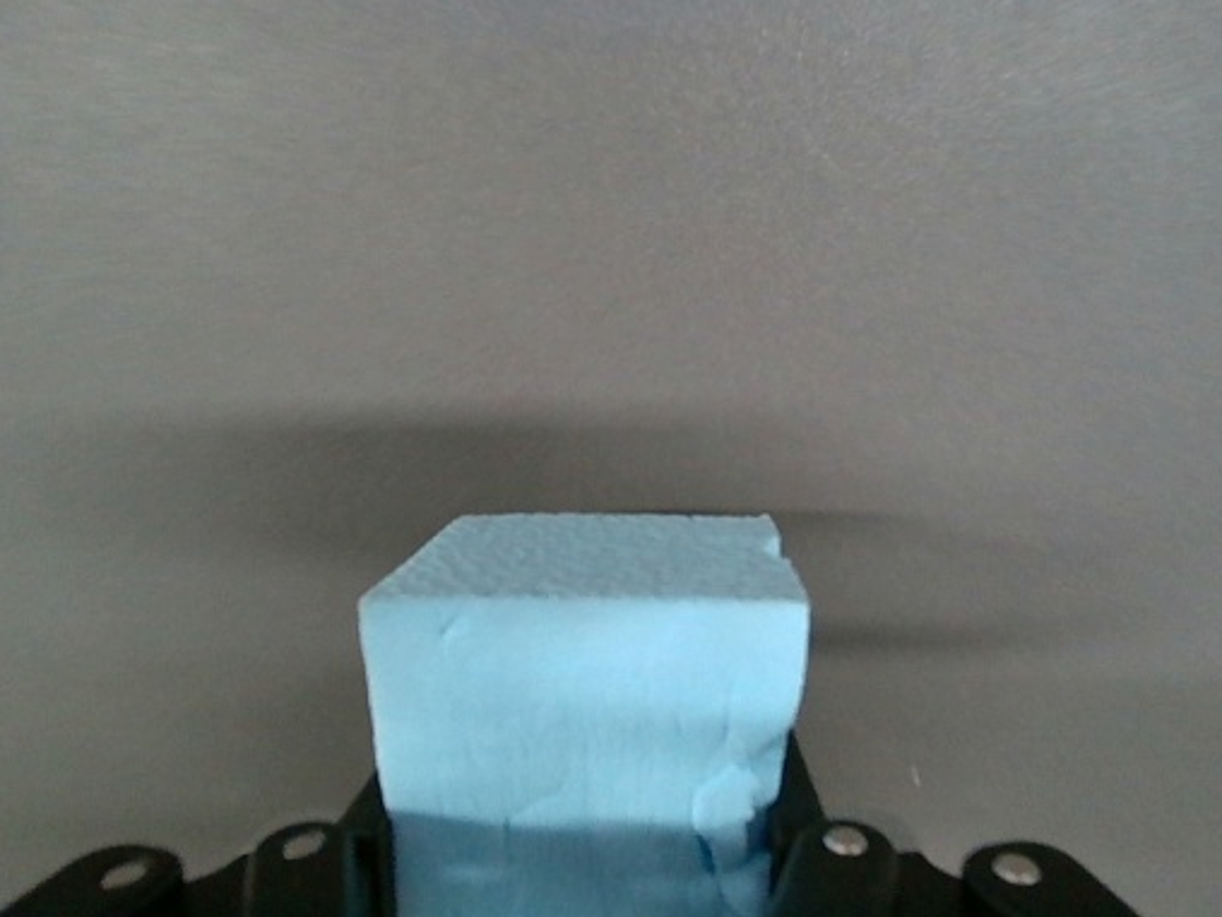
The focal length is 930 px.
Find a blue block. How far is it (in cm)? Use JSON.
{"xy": [583, 679], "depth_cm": 12.8}
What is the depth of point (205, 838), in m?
0.232
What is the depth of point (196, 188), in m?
0.198
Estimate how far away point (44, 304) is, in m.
0.206
